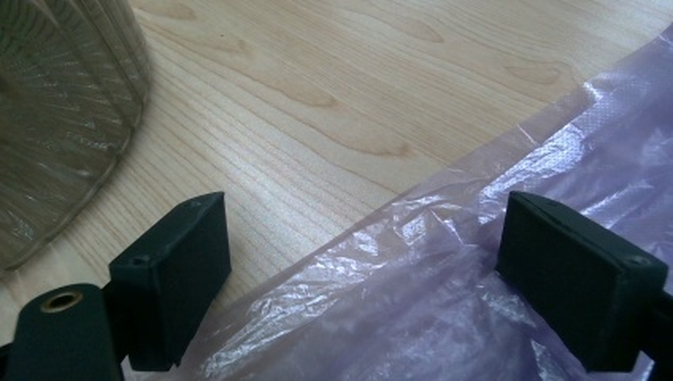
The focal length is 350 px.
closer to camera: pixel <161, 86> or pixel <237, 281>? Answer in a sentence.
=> It's pixel <237, 281>.
